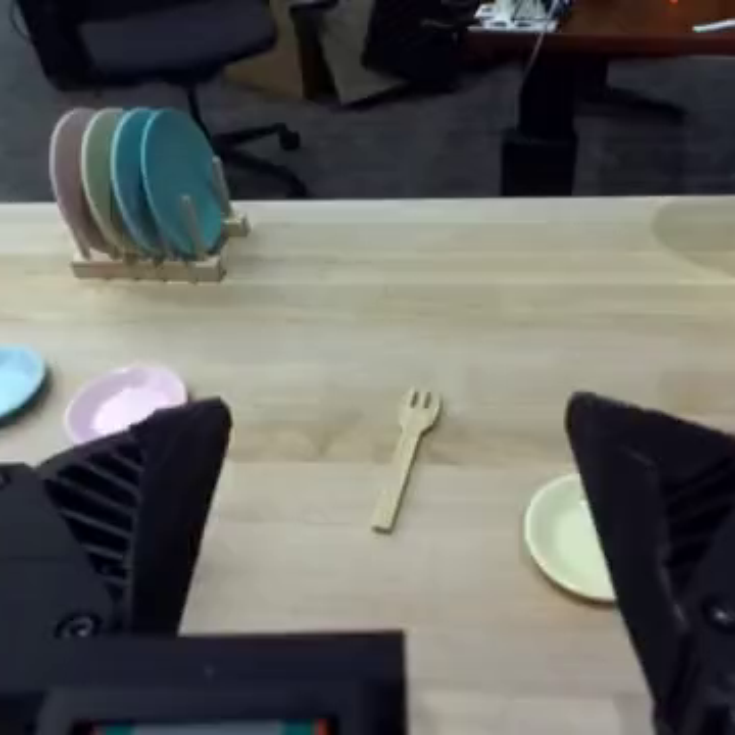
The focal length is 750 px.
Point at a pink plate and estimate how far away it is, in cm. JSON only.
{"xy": [119, 401], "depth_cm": 50.0}
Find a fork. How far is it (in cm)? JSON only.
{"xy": [409, 458], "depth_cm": 44.8}
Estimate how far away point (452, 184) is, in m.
2.474
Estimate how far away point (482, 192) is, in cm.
242.9
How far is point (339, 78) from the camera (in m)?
2.943
